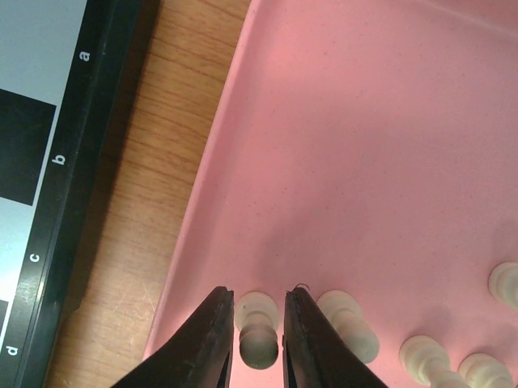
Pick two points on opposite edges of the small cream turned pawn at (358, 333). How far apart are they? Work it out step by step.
True span: about 2.7 cm
Edge pixels: (328, 291), (375, 357)
Span in pixels = sqrt((375 - 328)^2 + (357 - 291)^2) = 81 px
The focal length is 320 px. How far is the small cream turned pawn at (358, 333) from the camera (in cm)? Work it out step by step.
Distance from the camera = focal length * true span / span in pixels = 320 * 2.7 / 81 = 10.7 cm
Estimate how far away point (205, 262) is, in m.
0.11
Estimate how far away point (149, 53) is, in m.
0.11
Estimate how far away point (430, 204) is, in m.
0.11
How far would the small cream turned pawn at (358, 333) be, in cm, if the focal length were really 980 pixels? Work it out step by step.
Distance from the camera = focal length * true span / span in pixels = 980 * 2.7 / 81 = 32.7 cm
